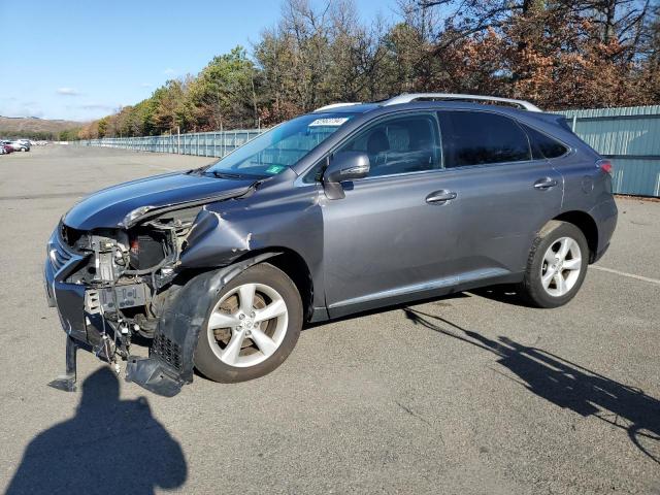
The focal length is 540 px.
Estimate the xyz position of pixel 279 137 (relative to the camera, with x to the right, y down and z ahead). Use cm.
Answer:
(-43, -95, 470)

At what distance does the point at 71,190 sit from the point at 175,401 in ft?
50.1

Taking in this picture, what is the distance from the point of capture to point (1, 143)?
70000 millimetres

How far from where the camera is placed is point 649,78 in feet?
65.0

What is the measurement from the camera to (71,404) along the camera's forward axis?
131 inches

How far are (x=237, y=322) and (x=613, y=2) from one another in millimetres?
23622

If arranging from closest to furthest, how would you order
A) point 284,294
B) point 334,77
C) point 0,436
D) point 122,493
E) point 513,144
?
point 122,493 < point 0,436 < point 284,294 < point 513,144 < point 334,77

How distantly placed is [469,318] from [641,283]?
98.2 inches

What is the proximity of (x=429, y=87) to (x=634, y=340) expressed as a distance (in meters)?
23.4

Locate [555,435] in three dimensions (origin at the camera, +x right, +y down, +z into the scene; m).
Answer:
(1.23, 1.03, 2.97)

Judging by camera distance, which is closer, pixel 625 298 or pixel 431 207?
pixel 431 207

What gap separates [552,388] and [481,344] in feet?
2.48

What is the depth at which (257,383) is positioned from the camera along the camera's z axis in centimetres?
359

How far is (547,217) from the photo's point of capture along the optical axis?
4.75 meters

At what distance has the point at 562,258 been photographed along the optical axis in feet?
16.3

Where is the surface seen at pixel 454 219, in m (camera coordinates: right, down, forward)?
(0.97, -0.22, 4.22)

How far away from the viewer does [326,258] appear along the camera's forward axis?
371 centimetres

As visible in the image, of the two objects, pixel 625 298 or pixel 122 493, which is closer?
pixel 122 493

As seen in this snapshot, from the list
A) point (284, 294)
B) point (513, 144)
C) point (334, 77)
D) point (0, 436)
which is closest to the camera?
point (0, 436)

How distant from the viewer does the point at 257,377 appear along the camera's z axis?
11.9ft

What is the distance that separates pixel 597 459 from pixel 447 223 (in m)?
1.96

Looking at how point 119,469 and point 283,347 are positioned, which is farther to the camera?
point 283,347

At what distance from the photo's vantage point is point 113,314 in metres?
3.36
